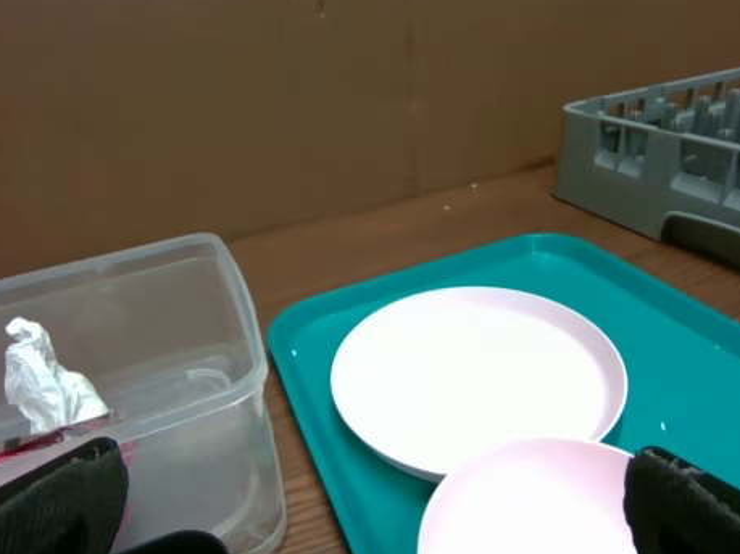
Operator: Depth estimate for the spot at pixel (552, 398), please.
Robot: 32.6 centimetres
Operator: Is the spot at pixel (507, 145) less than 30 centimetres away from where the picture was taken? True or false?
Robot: False
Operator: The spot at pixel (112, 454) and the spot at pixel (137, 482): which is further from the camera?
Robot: The spot at pixel (137, 482)
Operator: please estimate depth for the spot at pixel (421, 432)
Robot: 31.4 centimetres
